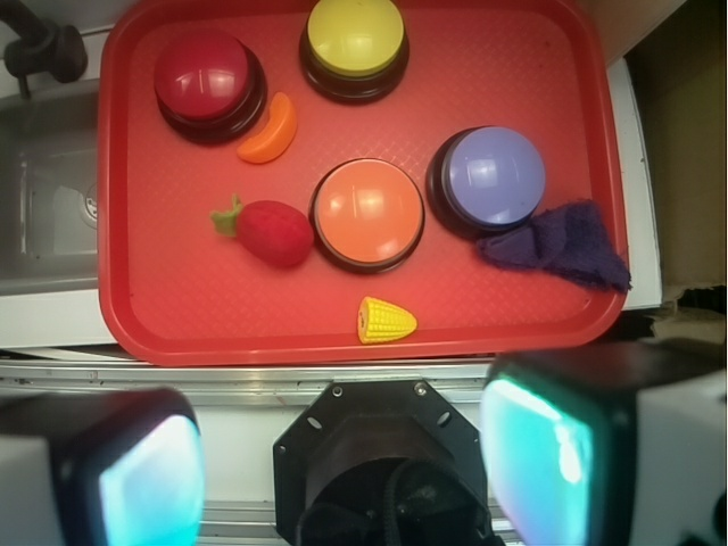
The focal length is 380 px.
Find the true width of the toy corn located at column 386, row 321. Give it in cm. 2.9 cm
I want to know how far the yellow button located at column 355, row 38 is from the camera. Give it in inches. 10.3 in
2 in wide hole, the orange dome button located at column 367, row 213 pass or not no
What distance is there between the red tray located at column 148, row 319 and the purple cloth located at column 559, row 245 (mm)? 313 mm
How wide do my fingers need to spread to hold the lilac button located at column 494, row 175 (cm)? 7.2 cm
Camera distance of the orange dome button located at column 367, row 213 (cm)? 25.7 cm
